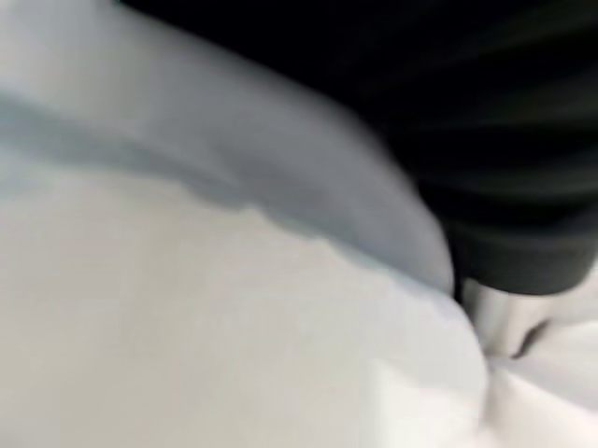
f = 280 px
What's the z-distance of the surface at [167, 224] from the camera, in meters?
0.065 m.
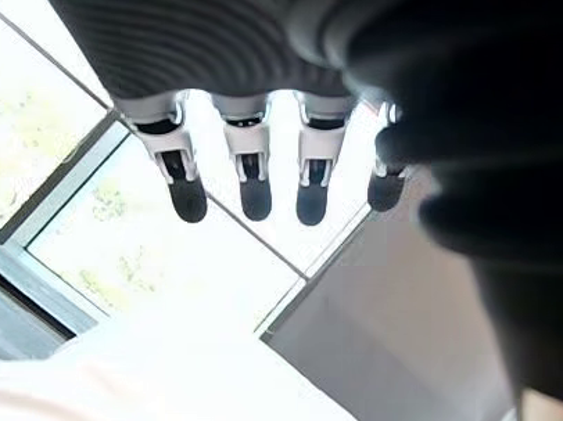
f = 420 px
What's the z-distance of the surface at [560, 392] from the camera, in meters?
0.063 m.
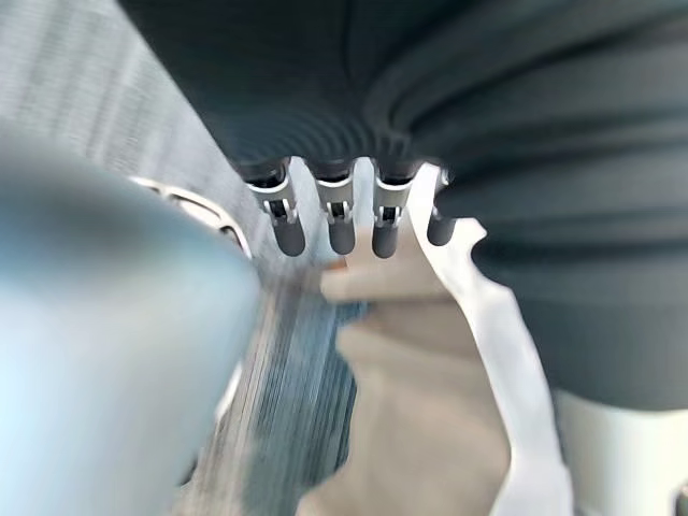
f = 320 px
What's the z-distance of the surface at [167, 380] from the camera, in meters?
0.109 m.
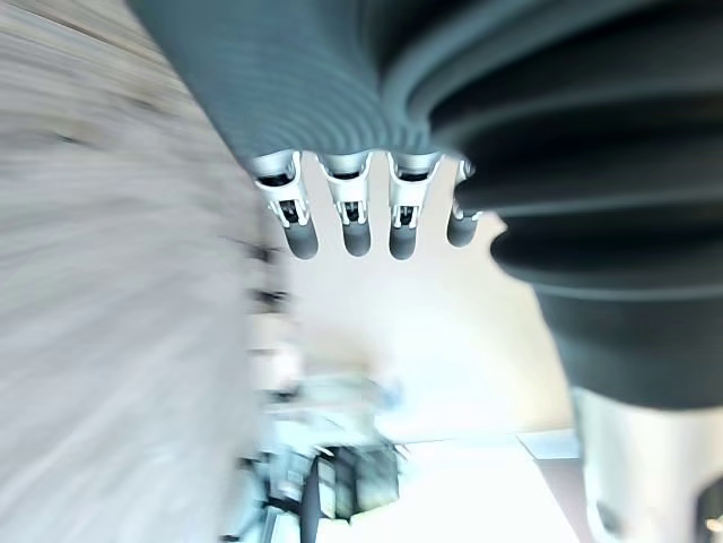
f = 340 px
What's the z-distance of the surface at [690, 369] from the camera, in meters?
0.073 m.
